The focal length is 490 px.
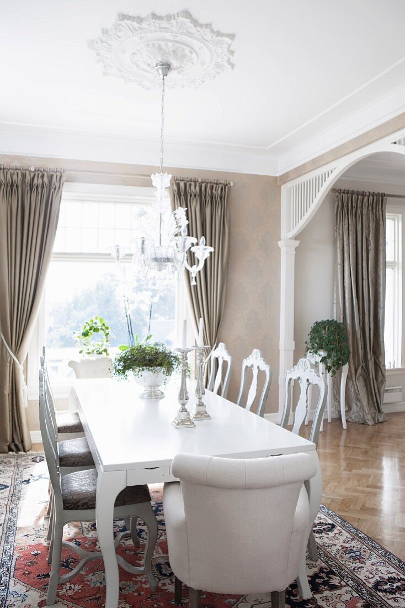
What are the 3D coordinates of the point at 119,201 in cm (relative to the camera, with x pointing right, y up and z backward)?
(-88, 109, -521)

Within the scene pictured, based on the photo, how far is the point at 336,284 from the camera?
233 inches

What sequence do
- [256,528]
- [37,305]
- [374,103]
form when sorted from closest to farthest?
[256,528] < [374,103] < [37,305]

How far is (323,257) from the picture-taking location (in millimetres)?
6012

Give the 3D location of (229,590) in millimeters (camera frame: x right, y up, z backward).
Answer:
(100, -1047, -1791)

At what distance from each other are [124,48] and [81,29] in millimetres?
286

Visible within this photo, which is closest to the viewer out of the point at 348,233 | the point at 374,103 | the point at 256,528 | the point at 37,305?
the point at 256,528

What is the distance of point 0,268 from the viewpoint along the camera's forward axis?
461 cm

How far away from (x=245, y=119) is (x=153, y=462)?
3323mm

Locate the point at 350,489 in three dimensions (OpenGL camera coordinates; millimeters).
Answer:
(1122, -1412, -3721)

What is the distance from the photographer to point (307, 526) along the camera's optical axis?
6.27ft

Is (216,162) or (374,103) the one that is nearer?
(374,103)

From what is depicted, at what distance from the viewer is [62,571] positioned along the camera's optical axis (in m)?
2.52

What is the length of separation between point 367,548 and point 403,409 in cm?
398

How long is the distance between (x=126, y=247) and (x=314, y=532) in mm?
3340

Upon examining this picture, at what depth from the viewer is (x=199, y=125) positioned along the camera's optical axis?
14.9ft

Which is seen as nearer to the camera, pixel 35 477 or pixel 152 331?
pixel 35 477

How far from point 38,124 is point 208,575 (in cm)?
415

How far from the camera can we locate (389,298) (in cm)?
646

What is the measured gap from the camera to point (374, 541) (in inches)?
113

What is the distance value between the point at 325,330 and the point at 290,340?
42cm

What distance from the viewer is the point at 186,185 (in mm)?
5172

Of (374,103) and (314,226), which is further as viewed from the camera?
(314,226)
